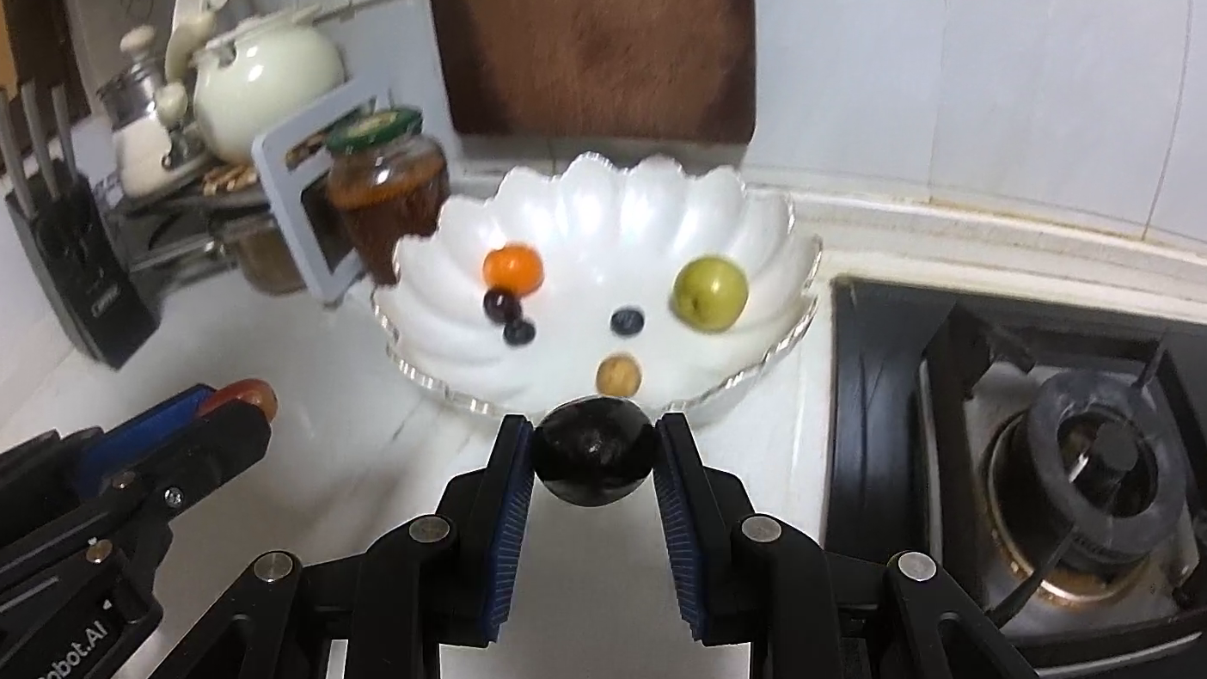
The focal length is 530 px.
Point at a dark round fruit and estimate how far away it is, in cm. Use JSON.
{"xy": [594, 459], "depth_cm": 10.8}
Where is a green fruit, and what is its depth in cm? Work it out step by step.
Location: (711, 294)
Endpoints: (693, 330), (726, 257)
Size in the image = √((726 − 693)² + (330 − 257)²) = 80 px
Actual size ≈ 5.1 cm
Distance from the camera = focal length × actual size ÷ size in the image = 530 × 5.1 ÷ 80 = 33.8 cm
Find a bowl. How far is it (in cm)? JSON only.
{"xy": [792, 245], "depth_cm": 33.3}
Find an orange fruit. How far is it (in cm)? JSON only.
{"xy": [513, 268], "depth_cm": 38.3}
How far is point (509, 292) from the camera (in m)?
0.372
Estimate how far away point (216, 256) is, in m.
0.570
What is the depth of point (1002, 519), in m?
0.190
